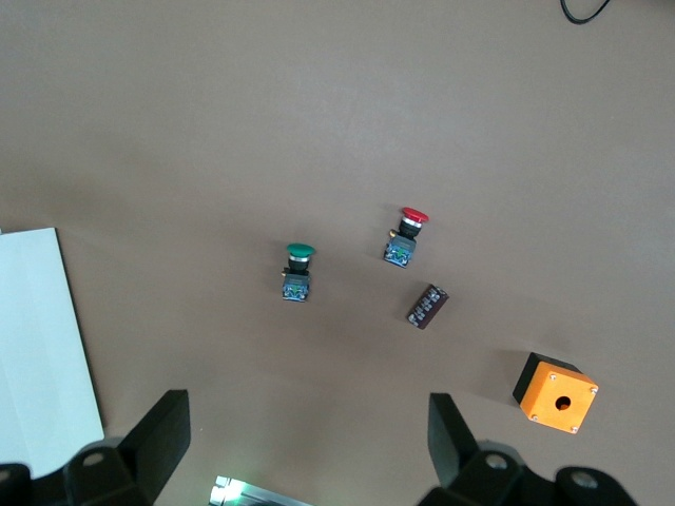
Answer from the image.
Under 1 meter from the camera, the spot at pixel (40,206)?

yes

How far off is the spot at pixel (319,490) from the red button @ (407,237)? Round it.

0.45 meters

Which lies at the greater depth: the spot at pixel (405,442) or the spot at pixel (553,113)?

the spot at pixel (405,442)

